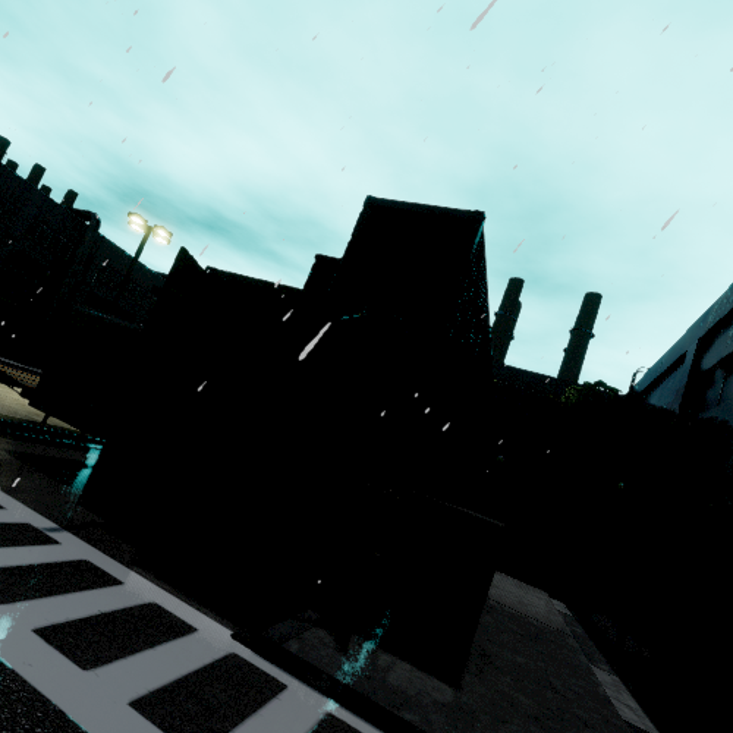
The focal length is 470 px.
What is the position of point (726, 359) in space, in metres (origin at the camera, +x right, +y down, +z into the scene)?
(9.56, -0.13, 13.19)

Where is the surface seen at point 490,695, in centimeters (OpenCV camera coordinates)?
(187, 506, 710)

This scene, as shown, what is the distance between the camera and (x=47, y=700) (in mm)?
3713

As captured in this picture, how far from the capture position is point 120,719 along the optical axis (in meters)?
3.84

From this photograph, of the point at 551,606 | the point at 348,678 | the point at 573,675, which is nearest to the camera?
the point at 348,678

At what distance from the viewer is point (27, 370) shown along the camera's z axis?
38864mm

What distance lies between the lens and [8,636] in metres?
4.29

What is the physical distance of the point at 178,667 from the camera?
16.2 ft

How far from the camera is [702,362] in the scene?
586 inches

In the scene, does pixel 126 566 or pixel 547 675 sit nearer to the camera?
pixel 126 566

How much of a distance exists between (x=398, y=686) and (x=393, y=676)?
273 millimetres

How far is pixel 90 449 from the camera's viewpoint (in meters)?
15.5

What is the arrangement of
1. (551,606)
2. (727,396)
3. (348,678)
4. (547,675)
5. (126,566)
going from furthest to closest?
(551,606), (727,396), (547,675), (126,566), (348,678)

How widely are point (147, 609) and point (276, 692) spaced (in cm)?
209

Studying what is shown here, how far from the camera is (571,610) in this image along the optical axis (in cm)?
2099

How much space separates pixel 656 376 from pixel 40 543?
21032 millimetres

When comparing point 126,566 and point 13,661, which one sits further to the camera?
point 126,566

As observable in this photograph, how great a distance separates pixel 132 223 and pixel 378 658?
2355cm

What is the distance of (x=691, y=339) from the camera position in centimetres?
1617

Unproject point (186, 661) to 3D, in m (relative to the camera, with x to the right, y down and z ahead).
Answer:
(-2.08, 3.40, 5.12)

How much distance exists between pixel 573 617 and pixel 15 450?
830 inches

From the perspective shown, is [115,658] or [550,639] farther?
[550,639]

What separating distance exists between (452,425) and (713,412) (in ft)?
23.8
